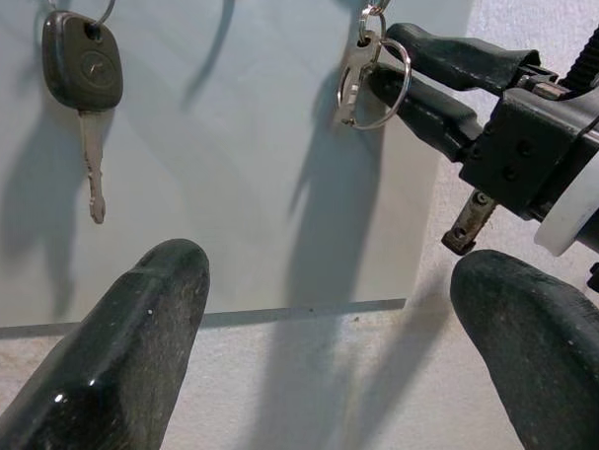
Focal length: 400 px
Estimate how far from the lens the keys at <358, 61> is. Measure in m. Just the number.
0.193

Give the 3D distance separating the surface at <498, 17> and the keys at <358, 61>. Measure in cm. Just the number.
9.0

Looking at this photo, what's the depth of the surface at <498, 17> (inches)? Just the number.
8.5

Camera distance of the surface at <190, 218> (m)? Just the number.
0.194

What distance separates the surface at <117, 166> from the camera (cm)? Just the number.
17.6

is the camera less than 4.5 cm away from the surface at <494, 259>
No

